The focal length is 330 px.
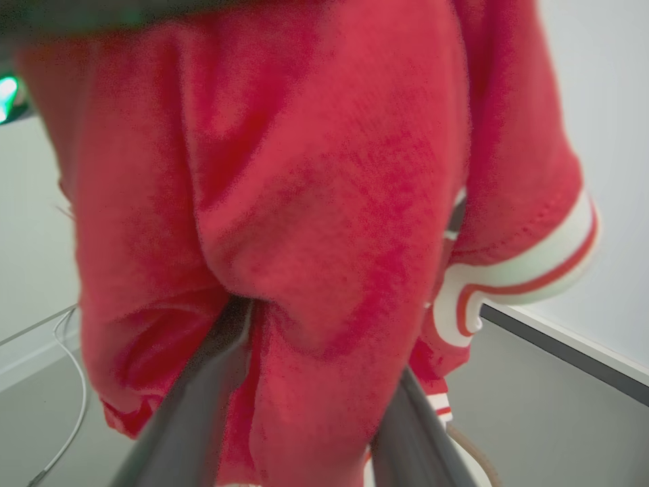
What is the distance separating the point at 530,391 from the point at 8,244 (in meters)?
0.912

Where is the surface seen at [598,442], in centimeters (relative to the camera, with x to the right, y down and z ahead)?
(45.2, 32.5, 52.6)

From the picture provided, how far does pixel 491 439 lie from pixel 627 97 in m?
0.549

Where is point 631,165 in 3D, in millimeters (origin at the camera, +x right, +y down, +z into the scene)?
(442, -113, 495)

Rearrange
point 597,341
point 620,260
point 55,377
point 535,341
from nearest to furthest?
point 55,377 < point 620,260 < point 597,341 < point 535,341

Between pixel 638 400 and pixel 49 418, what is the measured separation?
98.1cm

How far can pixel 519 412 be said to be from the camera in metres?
0.582

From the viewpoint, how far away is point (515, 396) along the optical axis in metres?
0.609

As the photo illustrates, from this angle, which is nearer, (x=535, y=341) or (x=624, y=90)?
(x=624, y=90)

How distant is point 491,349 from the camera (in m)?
0.707

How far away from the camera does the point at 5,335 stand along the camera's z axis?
1.504ft

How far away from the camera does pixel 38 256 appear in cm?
47.3

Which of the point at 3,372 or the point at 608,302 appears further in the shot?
the point at 608,302

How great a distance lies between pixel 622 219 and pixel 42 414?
93.1cm

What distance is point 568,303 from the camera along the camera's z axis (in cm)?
63.7

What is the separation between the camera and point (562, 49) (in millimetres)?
505

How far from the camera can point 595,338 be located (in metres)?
0.623
